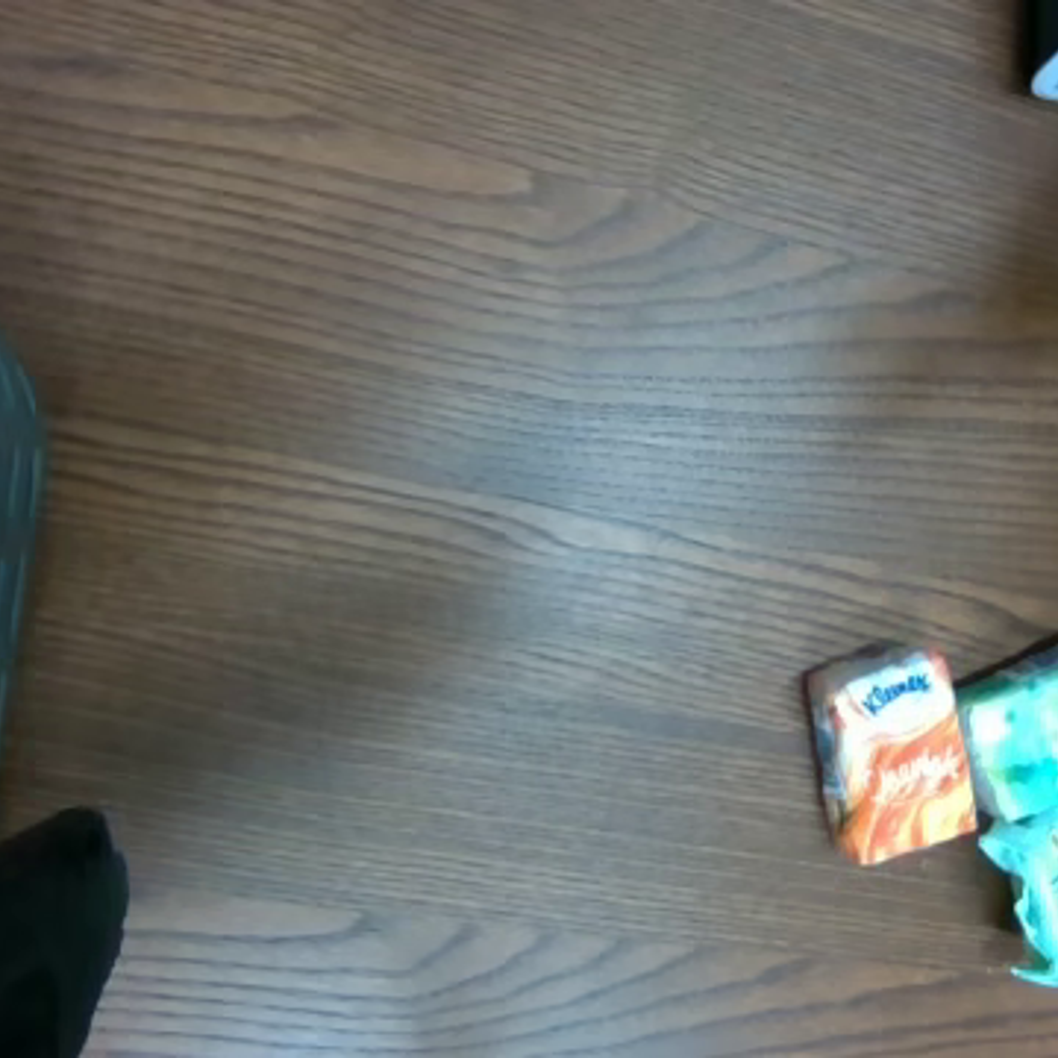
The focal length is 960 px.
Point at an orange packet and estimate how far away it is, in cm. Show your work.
Pixel: (889, 745)
Edges: (871, 650), (907, 849)
Apparent size = √((907 - 871)² + (849 - 650)²) = 202 px
Physical size ≈ 7.8 cm
Depth = focal length · physical size / apparent size = 960 · 7.8 / 202 = 37.1 cm
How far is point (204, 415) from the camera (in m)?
0.338
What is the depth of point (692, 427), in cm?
37.4
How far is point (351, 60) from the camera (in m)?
0.344
